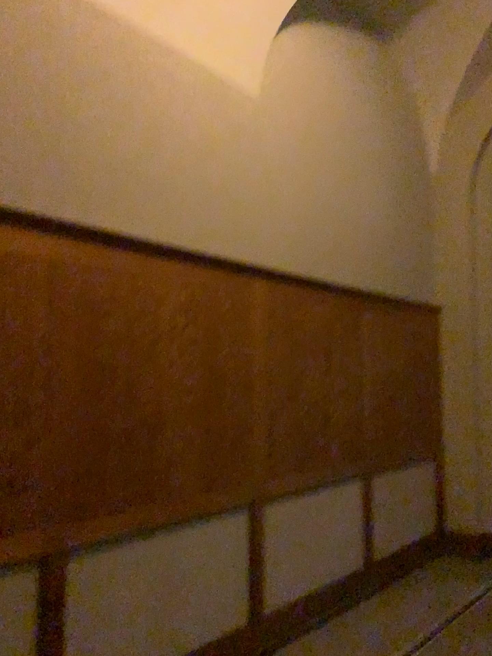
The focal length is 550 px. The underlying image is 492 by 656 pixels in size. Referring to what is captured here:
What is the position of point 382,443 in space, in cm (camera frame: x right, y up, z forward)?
(105, -94, 422)

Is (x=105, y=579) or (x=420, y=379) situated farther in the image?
(x=420, y=379)

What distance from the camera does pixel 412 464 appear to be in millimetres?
4609

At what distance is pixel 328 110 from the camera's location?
13.0 ft

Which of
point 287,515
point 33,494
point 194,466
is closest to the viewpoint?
point 33,494

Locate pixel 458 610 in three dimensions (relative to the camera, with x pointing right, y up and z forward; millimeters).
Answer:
(1389, -1879, 3561)

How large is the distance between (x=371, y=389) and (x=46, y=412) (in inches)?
102

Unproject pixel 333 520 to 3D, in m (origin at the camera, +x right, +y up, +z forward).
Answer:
(0.60, -1.36, 3.74)

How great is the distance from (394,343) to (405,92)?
7.59 ft

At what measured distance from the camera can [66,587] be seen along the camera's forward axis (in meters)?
2.26

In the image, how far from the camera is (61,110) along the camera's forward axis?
2373 millimetres

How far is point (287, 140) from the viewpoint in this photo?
3.57 meters

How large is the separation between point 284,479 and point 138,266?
5.29 feet

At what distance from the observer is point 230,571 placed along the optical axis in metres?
2.99

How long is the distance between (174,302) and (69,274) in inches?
23.4

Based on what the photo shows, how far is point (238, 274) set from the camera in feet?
10.3

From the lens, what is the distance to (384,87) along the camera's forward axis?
15.2 ft

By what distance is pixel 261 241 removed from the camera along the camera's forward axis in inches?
131

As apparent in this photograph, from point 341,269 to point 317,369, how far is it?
78 cm

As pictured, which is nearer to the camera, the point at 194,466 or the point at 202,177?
the point at 194,466

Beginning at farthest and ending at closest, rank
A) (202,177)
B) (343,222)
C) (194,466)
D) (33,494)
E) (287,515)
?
(343,222) > (287,515) > (202,177) > (194,466) > (33,494)

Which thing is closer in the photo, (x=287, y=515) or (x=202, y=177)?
(x=202, y=177)

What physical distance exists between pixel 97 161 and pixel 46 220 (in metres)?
0.42
